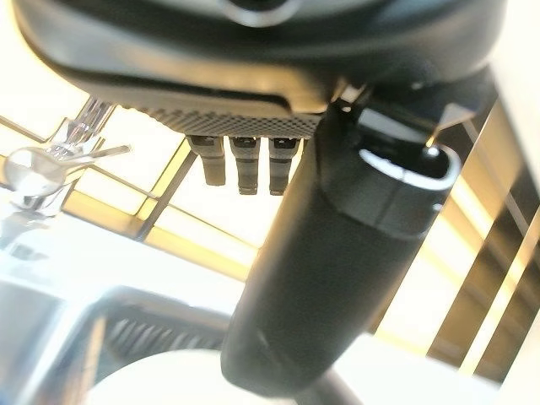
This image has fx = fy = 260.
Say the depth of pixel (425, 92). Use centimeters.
I'd estimate 5.1 centimeters.
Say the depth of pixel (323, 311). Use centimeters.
I'd estimate 6.2 centimeters.
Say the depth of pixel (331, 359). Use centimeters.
I'd estimate 6.9 centimeters.
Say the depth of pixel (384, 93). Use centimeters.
I'd estimate 5.2 centimeters.
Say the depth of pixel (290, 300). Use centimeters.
I'd estimate 6.3 centimeters.
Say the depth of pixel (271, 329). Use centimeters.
I'd estimate 6.7 centimeters.
